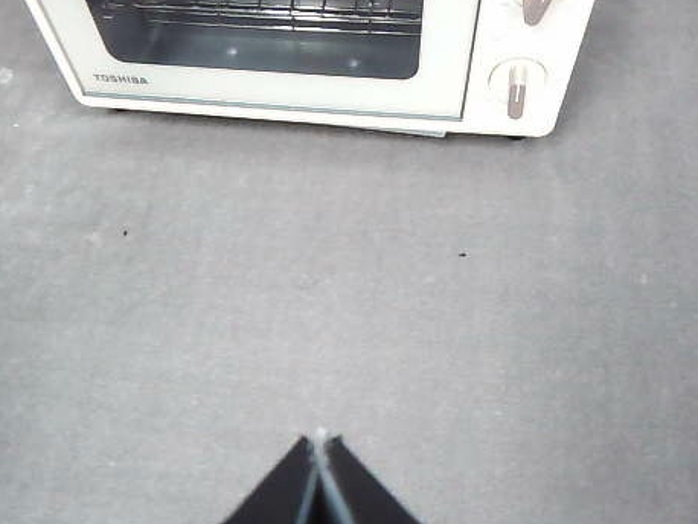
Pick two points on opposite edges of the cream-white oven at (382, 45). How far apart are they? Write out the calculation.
Real span ≈ 36.4 cm
Edges: (49, 45), (579, 45)
Span in pixels = 579 - 49 = 530 px
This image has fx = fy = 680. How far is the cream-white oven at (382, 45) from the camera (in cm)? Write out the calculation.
Distance = focal length · real span / span in pixels = 680 · 36.4 / 530 = 46.7 cm
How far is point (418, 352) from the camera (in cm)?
46.0
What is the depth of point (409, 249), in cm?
49.7
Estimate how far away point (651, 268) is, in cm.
48.2
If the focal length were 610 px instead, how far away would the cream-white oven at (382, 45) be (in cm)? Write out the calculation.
Distance = focal length · real span / span in pixels = 610 · 36.4 / 530 = 41.9 cm
